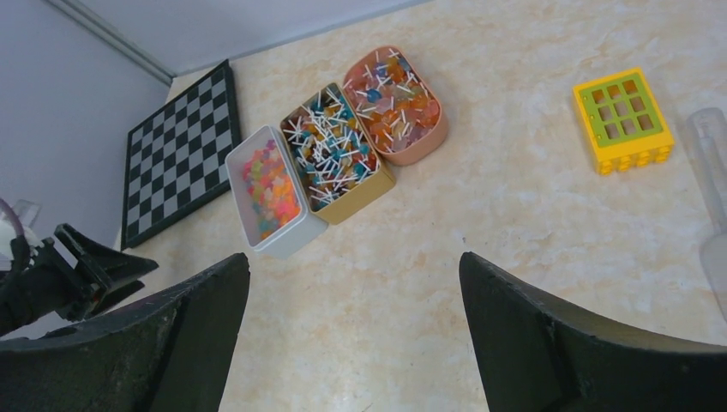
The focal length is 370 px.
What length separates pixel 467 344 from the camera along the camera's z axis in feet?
1.298

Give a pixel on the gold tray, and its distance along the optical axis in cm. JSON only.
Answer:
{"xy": [377, 190], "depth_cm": 49.8}

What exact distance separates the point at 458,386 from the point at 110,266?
1.444 feet

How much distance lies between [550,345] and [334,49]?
2.209 ft

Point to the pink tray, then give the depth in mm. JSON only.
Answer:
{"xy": [423, 150], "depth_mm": 483}

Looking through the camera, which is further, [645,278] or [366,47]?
[366,47]

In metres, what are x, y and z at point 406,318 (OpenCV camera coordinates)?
(0.051, 0.129, 0.436)

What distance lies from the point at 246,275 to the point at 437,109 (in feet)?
1.299

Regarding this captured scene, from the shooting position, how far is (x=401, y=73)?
20.94 inches

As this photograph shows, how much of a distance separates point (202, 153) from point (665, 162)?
2.293 ft

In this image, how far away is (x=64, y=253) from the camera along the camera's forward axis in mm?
457

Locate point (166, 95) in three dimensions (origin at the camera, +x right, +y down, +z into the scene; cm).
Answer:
(-50.9, -29.1, 95.0)

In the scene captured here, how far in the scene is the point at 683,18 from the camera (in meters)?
0.410

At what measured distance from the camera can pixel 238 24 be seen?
75.0cm

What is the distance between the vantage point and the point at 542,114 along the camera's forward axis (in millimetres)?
446

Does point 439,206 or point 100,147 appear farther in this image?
point 100,147

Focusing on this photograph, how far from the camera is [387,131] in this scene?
0.500 metres

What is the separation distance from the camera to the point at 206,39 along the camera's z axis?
0.803 metres

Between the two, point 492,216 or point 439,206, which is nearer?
point 492,216
